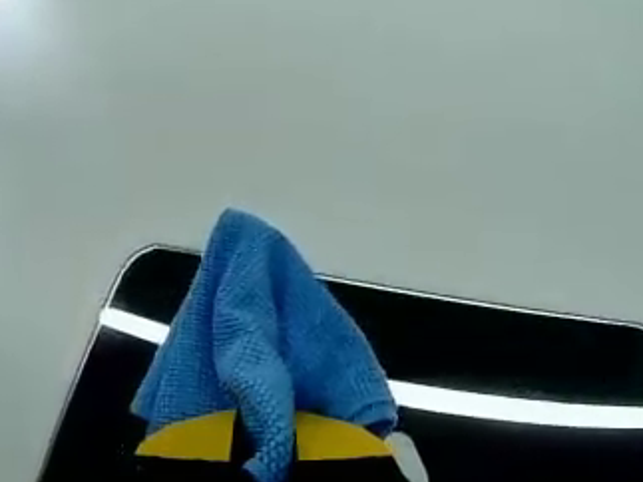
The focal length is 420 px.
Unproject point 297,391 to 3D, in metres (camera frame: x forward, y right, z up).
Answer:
(0.104, -0.005, -0.039)

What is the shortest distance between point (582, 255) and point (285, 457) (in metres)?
0.14

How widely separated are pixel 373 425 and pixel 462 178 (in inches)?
4.43

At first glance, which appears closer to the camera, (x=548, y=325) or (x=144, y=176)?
(x=548, y=325)

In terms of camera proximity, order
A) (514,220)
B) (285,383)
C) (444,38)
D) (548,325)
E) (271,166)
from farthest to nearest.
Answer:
(444,38)
(271,166)
(514,220)
(548,325)
(285,383)

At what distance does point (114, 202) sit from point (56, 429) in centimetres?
11.4

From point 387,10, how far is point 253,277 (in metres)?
0.22

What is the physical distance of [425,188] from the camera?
0.17 metres

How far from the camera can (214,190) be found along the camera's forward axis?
0.19m

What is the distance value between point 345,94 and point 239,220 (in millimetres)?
114

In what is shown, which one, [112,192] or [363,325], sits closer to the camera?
[363,325]

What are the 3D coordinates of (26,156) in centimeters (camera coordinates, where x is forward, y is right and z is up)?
(22.3, -19.2, 5.6)

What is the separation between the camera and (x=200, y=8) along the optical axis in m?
0.28

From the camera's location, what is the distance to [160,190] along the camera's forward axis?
190 millimetres

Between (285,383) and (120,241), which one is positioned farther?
(120,241)

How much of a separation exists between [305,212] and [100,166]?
0.399ft

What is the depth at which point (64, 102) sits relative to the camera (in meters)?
0.24

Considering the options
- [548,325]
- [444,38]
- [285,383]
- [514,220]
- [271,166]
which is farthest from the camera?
[444,38]

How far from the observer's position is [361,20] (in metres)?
0.24

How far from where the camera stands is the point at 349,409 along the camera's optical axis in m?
0.10

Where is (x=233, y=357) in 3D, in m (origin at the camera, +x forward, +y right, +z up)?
(0.097, -0.020, -0.028)

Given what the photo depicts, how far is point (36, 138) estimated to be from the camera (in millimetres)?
231

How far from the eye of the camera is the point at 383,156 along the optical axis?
7.27 inches
